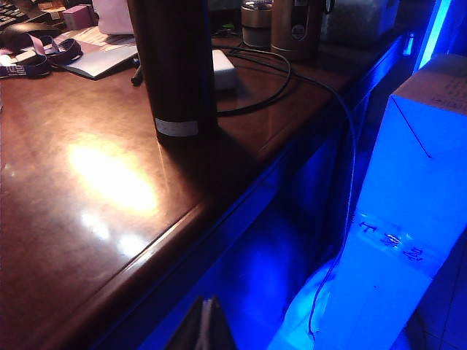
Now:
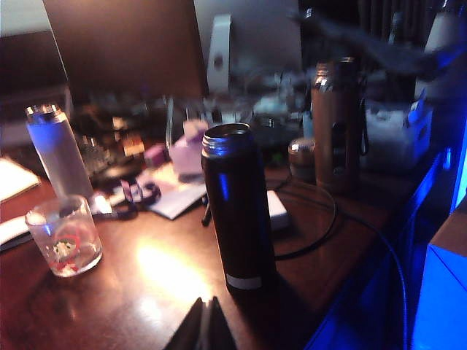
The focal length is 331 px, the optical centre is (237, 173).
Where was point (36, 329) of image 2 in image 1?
out of view
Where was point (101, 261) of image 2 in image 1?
[2, 114]
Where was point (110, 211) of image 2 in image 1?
[13, 65]
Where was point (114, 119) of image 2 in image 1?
out of view
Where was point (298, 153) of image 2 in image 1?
[253, 11]
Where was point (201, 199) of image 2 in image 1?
[133, 59]
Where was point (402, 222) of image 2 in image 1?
[359, 93]
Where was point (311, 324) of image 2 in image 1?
[254, 171]
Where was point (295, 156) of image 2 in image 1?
[249, 14]
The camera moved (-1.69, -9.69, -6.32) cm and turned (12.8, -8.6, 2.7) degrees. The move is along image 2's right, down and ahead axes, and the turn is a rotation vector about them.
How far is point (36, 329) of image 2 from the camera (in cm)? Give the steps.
Same point in image 1: out of view, so can't triangulate
Depth ≈ 39.6 cm
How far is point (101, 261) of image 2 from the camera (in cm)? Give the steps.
Same point in image 1: (2, 114)
Lens distortion: small
Corrected for the turn = (2, 114) rotated by (-12.8, 8.6, -2.7) degrees = (71, 199)
Disparity in y = 199 − 261 = -62 px
Pixels from centre = 199 − 173 = 26 px
Depth = (focal length × move down − pixels from centre × move ahead) ÷ disparity = (331 × (-9.69) − 26 × (-6.32)) ÷ (-62) = (-3207.39 − (-164.32)) ÷ (-62) = -3043.07 ÷ (-62) = 49.1 cm
